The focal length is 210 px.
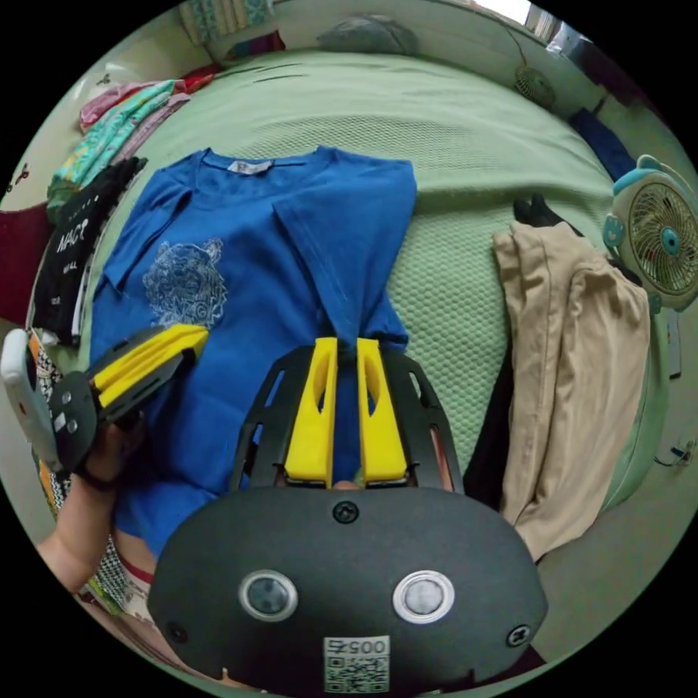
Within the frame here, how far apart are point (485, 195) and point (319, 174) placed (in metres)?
0.182

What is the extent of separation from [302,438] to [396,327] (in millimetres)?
115

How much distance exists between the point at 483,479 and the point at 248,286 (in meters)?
0.256

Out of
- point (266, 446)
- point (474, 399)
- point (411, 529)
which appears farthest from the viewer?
point (474, 399)

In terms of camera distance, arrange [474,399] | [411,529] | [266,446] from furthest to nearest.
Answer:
[474,399], [266,446], [411,529]

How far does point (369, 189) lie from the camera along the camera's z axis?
0.158m

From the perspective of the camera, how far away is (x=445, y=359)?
163 millimetres

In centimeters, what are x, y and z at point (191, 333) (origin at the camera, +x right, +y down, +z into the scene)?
(-15.0, -1.4, 17.3)

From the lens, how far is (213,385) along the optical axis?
6.56 inches

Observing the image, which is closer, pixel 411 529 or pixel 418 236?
pixel 411 529

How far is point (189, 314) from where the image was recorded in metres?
0.183

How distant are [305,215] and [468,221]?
0.157 metres

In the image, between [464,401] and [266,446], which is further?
[464,401]

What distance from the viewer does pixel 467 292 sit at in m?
0.165

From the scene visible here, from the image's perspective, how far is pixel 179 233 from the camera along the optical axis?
7.16 inches

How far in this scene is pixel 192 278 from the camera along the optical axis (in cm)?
17.6

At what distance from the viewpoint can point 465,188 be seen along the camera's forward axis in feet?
0.529

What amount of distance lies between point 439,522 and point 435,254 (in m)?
0.191

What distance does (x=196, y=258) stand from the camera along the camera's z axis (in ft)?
0.563

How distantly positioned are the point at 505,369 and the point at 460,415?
0.055 m

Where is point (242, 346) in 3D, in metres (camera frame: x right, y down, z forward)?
(-0.091, -0.002, 0.172)

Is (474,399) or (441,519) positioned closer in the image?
(441,519)

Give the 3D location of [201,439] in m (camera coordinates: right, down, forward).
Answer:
(-0.135, 0.081, 0.159)
